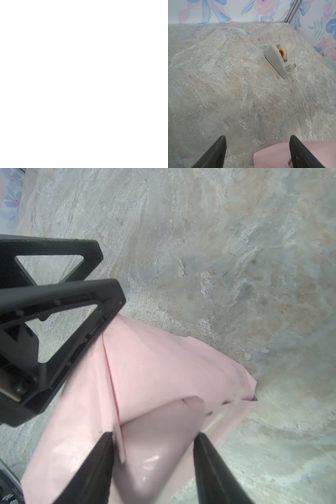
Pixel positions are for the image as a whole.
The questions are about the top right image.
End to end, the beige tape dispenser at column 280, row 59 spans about five inches.
